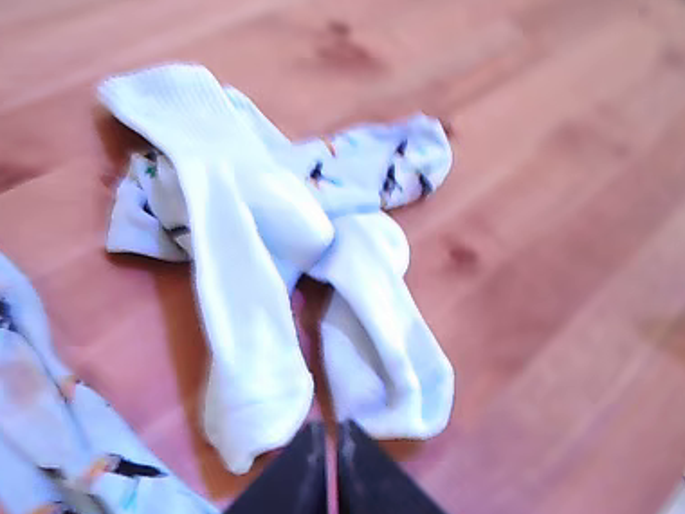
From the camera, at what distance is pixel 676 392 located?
0.42m

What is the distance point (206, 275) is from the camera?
1.121 feet

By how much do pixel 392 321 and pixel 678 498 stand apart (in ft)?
0.55

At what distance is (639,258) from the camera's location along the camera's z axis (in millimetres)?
486

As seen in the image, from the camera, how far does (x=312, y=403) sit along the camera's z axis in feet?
1.17

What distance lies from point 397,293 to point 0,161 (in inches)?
8.10

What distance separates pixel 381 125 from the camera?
19.58 inches

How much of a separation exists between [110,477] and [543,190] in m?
0.32

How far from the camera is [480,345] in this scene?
40.7 cm

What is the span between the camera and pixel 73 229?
15.06 inches

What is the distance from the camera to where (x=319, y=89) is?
0.51 metres

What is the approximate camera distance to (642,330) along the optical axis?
1.465ft

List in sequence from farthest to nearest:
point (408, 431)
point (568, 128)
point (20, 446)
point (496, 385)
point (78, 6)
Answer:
point (568, 128) > point (78, 6) > point (496, 385) > point (408, 431) > point (20, 446)

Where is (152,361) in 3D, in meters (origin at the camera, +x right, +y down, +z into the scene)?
(-0.083, 0.045, 0.349)

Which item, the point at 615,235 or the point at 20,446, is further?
the point at 615,235

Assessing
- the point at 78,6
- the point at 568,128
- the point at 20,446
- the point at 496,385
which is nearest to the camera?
the point at 20,446

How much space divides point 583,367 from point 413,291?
3.66 inches

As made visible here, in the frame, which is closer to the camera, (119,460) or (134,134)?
(119,460)

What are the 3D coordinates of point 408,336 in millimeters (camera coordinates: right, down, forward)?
(29, 35, 364)

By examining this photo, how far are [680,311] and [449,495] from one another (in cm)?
19.9

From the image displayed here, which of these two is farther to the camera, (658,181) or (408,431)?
(658,181)

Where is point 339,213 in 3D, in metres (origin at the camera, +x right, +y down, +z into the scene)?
(-0.001, -0.022, 0.410)

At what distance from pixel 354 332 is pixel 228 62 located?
8.53 inches
